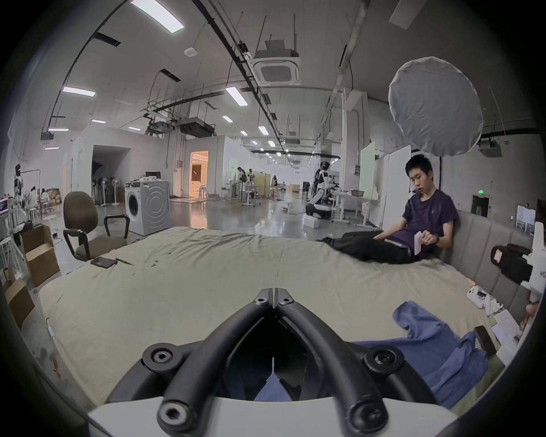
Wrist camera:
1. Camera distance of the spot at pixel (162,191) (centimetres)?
217.9 cm.
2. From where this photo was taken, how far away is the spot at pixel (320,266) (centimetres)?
60.0 cm.
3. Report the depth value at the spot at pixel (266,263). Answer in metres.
0.614 m.
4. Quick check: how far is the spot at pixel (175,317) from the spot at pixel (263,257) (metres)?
0.416 m.
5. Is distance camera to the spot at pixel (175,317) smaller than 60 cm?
Yes.
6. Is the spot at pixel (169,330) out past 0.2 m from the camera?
Yes.
